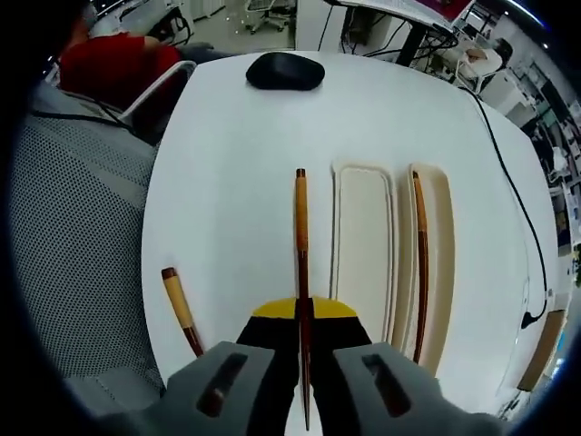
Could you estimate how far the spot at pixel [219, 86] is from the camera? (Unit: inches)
I'd say 8.1 inches.
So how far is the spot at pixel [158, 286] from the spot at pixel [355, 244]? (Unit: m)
Looks like 0.187 meters.
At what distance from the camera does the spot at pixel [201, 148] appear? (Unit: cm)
Depth: 17.7 centimeters.
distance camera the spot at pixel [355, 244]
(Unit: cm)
It's roughly 15.5 centimeters from the lens.
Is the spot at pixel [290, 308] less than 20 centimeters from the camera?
Yes
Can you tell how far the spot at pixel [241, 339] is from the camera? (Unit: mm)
About 67 millimeters.
